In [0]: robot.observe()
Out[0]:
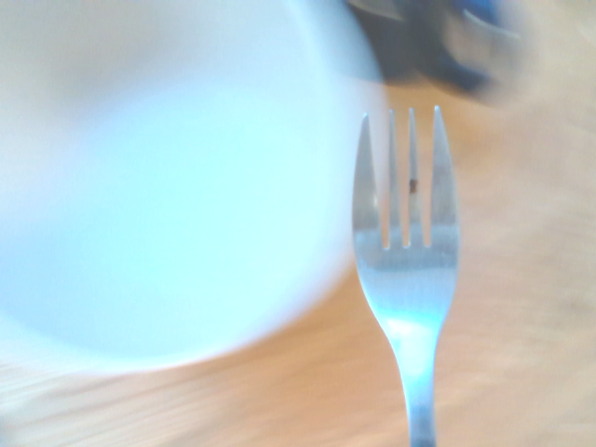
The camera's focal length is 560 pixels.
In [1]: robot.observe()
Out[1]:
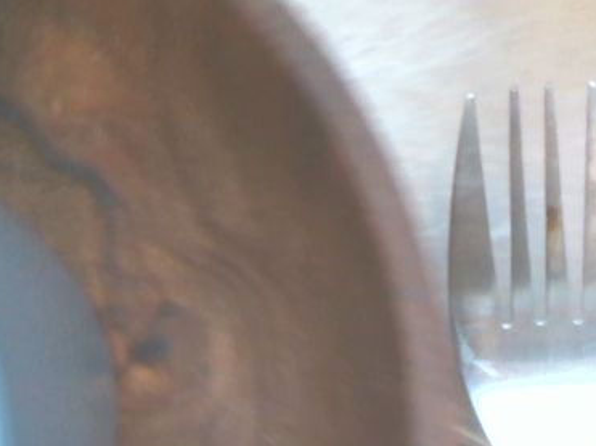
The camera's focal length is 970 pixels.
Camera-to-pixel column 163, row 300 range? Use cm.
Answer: 17.5
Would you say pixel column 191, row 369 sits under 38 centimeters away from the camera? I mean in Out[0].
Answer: yep
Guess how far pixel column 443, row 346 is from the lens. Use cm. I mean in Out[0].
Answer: 30.0
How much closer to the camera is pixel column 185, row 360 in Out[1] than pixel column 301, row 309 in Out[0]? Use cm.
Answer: 10.7
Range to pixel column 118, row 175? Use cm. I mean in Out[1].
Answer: 17.5
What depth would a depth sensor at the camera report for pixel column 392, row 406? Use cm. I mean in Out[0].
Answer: 28.9
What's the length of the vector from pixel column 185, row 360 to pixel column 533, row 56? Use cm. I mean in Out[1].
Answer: 8.5
